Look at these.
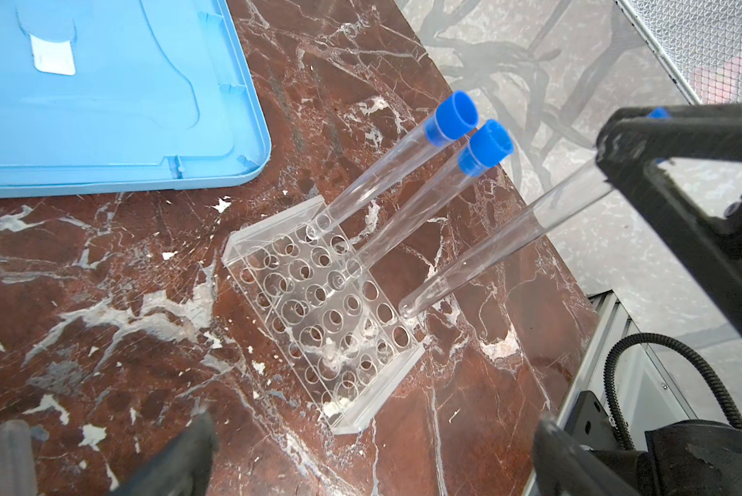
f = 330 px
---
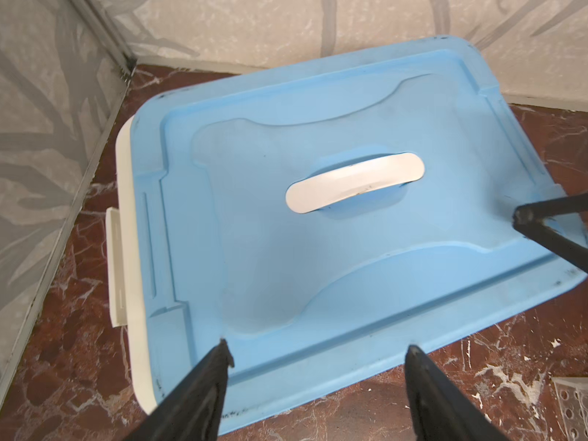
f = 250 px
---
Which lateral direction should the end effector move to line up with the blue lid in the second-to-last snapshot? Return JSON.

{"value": "left"}

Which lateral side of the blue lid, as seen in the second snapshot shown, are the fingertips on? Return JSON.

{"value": "left"}

